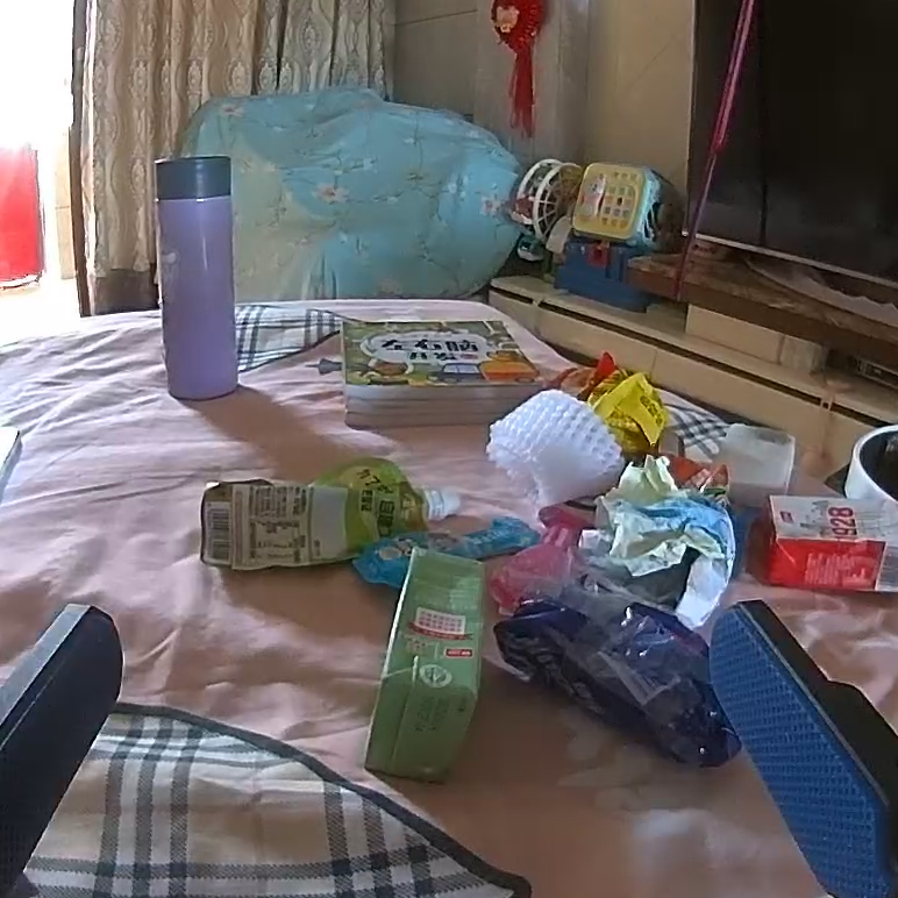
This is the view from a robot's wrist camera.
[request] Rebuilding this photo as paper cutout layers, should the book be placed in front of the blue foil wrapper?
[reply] no
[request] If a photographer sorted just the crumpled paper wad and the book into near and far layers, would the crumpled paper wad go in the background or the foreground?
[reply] the foreground
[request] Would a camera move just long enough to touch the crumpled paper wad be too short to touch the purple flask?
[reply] yes
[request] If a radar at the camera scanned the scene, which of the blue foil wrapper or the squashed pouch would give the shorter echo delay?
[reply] the blue foil wrapper
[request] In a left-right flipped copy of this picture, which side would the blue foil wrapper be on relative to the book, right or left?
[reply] left
